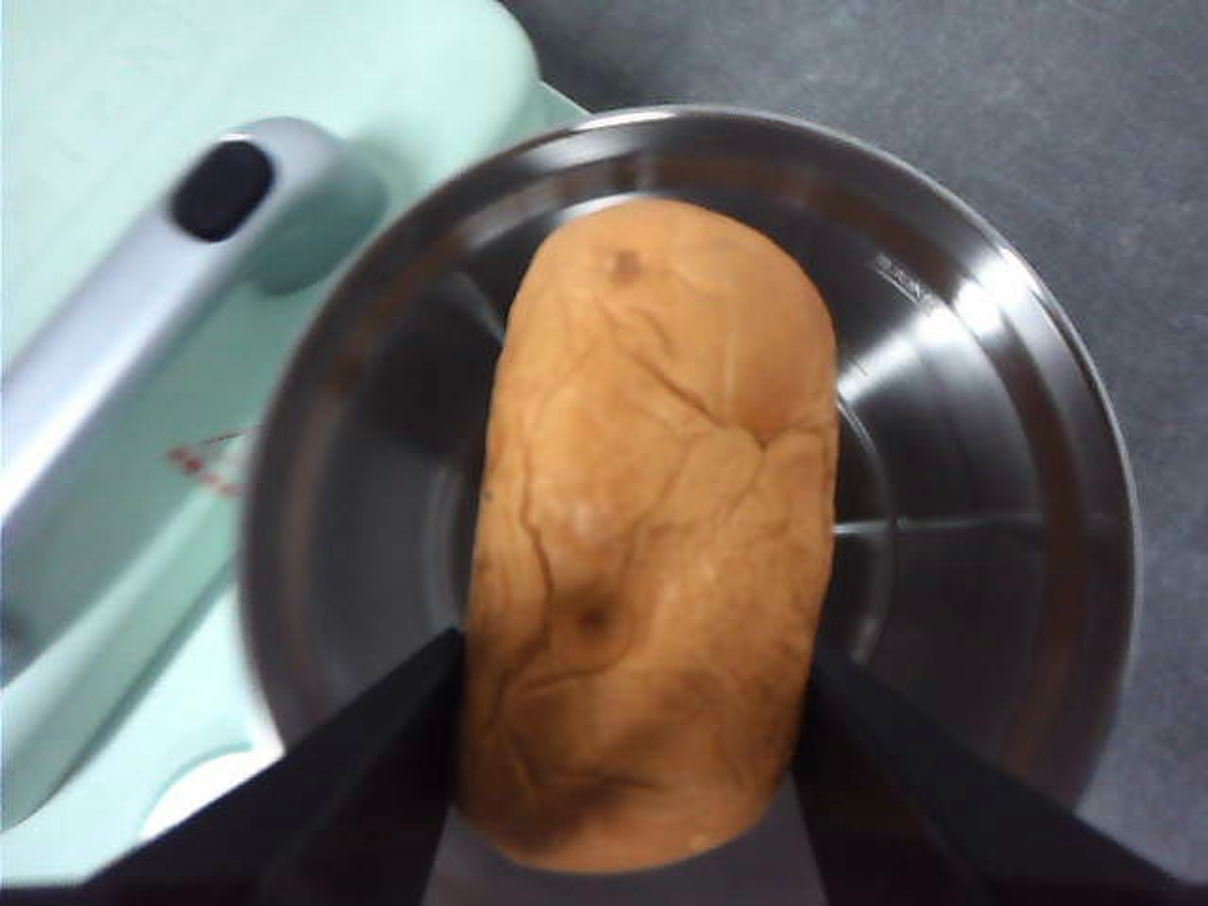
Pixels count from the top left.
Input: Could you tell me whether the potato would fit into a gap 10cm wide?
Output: Yes.
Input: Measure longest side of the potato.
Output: Approx. 8.1cm.
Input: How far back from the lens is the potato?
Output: Approx. 9.8cm.
